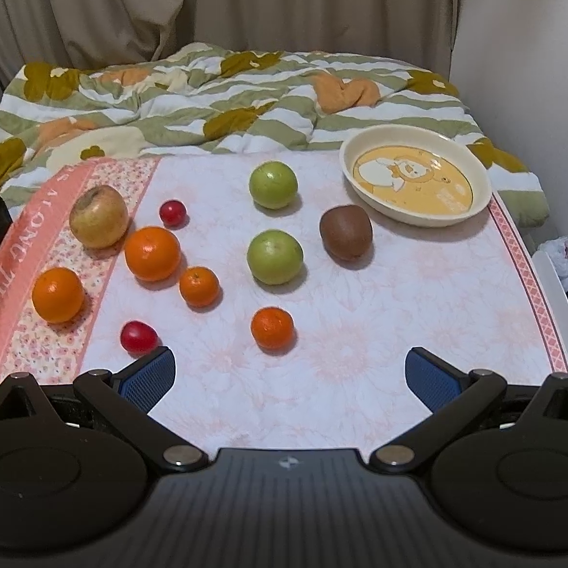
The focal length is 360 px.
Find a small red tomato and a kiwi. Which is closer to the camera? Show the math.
Small red tomato: pixel (137, 337), depth ~ 29.4 cm
Kiwi: pixel (345, 227), depth ~ 35.3 cm
Compare the depths: 29.4 < 35.3
Closer: small red tomato
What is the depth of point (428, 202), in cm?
42.2
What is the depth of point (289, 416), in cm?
27.2
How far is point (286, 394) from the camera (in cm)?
28.4
